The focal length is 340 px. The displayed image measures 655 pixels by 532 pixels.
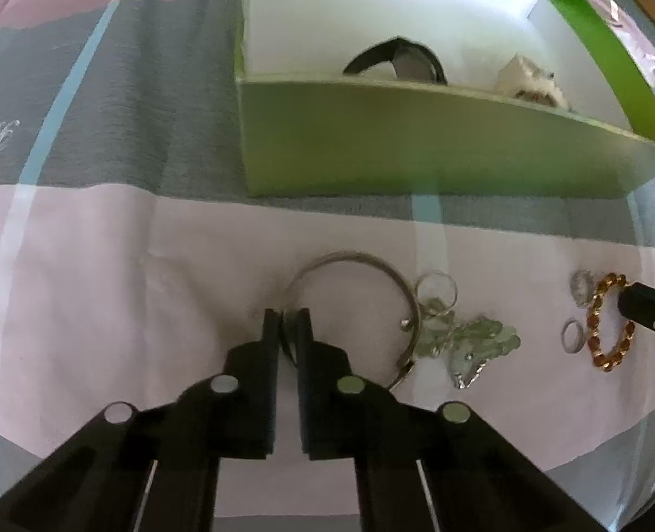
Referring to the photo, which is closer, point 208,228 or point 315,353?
point 315,353

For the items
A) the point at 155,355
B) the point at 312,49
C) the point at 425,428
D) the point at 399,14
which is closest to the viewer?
the point at 425,428

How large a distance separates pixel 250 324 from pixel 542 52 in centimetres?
32.2

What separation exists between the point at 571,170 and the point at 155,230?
20.4 centimetres

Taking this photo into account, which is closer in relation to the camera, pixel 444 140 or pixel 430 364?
pixel 444 140

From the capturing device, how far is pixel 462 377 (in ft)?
0.458

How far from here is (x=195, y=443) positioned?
0.058 metres

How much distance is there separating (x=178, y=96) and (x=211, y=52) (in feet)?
0.125

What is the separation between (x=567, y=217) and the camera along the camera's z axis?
173 mm

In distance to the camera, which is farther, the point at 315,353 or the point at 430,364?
the point at 430,364

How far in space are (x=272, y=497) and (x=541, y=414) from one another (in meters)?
0.136

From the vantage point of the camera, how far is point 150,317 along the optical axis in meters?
0.122

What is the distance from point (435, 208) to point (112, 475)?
0.159 meters

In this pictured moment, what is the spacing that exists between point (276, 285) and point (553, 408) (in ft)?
0.527

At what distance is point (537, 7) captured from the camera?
211 mm

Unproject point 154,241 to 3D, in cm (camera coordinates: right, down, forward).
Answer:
(-7.2, -1.0, 13.0)

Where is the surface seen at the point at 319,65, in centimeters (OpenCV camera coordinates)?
(-0.2, -11.0, 16.6)

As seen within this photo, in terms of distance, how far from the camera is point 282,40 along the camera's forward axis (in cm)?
16.7

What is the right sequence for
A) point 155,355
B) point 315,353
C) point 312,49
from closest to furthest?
1. point 315,353
2. point 155,355
3. point 312,49

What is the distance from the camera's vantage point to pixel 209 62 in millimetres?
157

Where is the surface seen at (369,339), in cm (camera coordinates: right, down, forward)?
(1.7, 3.0, 13.7)

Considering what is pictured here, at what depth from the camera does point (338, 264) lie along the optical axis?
0.467 ft

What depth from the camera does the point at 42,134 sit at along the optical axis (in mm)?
130
